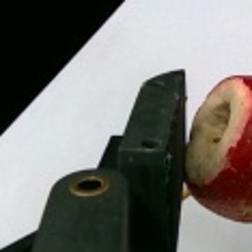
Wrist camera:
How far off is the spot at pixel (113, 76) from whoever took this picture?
0.417 meters
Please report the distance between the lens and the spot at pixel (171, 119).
0.087 meters
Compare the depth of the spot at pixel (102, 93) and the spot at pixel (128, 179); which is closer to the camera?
the spot at pixel (128, 179)
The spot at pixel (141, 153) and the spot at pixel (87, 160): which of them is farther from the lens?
the spot at pixel (87, 160)
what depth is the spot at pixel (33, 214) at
0.378 meters
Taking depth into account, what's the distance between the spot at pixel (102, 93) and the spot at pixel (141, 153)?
0.339 meters
